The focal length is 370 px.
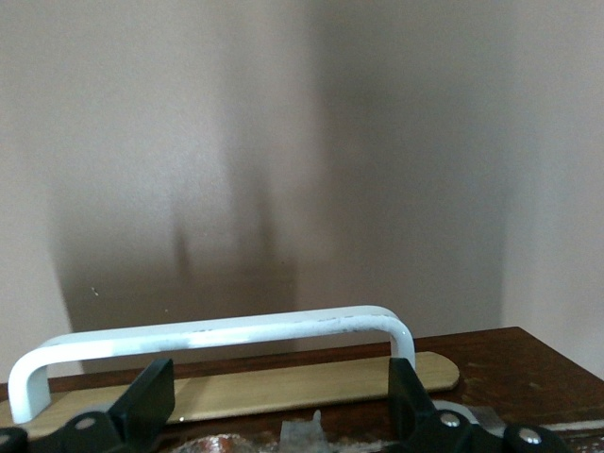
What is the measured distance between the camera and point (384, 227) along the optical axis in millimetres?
292

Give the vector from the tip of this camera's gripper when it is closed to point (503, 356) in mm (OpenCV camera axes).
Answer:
(117, 6, 31)

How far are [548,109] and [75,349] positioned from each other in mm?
343

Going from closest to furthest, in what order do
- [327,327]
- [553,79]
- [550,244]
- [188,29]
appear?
[327,327] → [188,29] → [553,79] → [550,244]

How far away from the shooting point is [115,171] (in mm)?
263

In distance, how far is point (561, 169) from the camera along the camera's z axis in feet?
0.96

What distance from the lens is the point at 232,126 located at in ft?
0.86

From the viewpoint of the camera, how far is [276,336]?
152 millimetres

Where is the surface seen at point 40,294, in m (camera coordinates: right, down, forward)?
(-0.204, 0.050, 0.279)

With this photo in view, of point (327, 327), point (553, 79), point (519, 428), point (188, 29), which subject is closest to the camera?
point (519, 428)

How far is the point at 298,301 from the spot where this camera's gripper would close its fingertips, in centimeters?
13.6

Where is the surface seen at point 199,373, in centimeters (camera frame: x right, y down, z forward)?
(-5.3, 7.2, 18.5)

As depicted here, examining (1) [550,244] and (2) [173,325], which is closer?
(2) [173,325]

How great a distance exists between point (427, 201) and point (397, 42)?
0.390 ft

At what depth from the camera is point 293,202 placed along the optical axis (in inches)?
11.04

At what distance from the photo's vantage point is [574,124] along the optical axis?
0.936ft

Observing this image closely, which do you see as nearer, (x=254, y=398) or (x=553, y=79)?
(x=254, y=398)

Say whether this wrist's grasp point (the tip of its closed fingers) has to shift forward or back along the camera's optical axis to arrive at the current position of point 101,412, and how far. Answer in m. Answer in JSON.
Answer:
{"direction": "back", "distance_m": 0.052}

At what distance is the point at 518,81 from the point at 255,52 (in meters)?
0.20

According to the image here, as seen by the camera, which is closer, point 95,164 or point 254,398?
point 254,398

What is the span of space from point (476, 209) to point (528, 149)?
2.39 inches

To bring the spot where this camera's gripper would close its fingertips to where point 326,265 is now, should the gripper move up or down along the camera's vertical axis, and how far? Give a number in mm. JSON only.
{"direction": "up", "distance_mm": 34}

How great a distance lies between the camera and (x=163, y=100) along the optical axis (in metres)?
0.25

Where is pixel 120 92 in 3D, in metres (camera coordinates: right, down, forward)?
(-0.128, -0.095, 0.251)

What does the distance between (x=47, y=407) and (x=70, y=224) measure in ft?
0.50

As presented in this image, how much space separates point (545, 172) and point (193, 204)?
27.9 cm

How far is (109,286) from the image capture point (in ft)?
0.93
